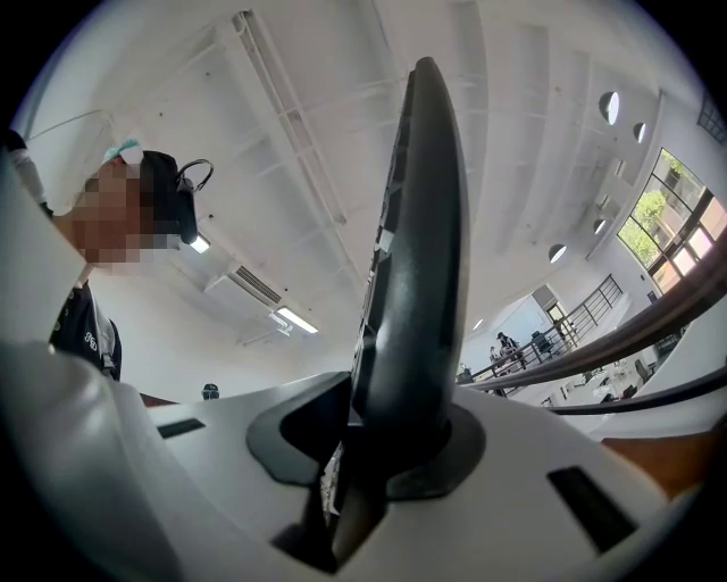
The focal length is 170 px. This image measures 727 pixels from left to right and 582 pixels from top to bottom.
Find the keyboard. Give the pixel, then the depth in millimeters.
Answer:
(415, 274), 61 millimeters

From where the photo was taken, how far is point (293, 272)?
9.628ft

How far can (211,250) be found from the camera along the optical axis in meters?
1.948

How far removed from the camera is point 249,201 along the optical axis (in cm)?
180.5

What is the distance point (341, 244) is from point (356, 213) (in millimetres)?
579

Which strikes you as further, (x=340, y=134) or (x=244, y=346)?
(x=244, y=346)

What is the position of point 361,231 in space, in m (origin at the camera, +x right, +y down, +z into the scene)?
(-0.092, -0.947, 2.696)

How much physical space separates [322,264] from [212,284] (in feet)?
6.004

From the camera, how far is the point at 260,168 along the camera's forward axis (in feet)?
5.118

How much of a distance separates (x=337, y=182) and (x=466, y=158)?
202.8cm

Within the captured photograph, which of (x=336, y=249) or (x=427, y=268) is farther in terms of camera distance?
(x=336, y=249)

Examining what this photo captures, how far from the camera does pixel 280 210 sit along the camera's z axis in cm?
203.5

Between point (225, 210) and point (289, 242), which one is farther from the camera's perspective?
point (289, 242)

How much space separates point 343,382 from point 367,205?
2.621 metres

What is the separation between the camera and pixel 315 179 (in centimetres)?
182.4

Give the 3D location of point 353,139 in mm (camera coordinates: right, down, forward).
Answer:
(-159, -1756, 1623)

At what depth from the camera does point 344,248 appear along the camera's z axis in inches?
109.94

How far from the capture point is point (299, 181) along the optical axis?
71.58 inches
